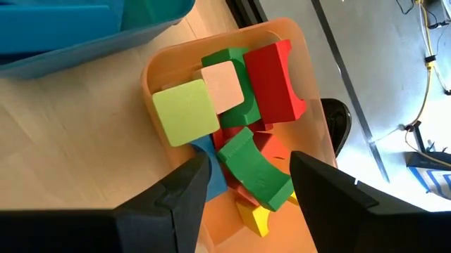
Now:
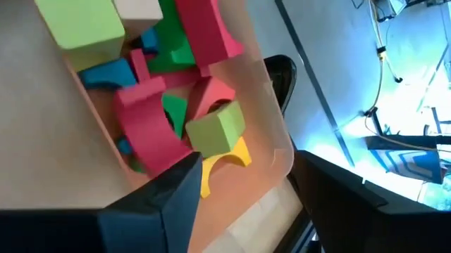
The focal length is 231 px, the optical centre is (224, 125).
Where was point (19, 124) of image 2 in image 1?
[111, 172]
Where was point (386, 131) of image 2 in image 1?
[429, 147]
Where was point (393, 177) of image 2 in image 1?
[435, 199]
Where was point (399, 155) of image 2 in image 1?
[444, 176]
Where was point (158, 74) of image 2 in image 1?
[227, 129]
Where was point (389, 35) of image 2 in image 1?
[441, 43]
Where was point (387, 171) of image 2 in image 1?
[427, 191]
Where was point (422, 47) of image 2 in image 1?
out of view
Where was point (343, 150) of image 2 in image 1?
[378, 165]
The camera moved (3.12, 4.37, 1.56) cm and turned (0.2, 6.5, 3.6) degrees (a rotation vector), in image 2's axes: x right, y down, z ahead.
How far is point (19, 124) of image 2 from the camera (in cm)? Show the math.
In image 1: (111, 172)
Lens distortion: small
Corrected for the turn = (111, 172) rotated by (-0.2, -6.5, -3.6) degrees = (80, 184)
Disparity in x = 80 − 19 = 61 px
Pixels from centre = 80 − 224 = -144 px
Depth = (focal length × move right − pixels from centre × move ahead) ÷ disparity = (231 × 3.12 − (-144) × 1.56) ÷ 61 = (720.72 − (-224.64)) ÷ 61 = 945.36 ÷ 61 = 15.5 cm
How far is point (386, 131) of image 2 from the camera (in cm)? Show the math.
In image 1: (429, 147)
Lens distortion: small
Corrected for the turn = (429, 147) rotated by (-0.2, -6.5, -3.6) degrees = (387, 135)
Disparity in y = 135 − 131 = 4 px, too small to triangulate
Depth by eye ≈ 236.4 cm
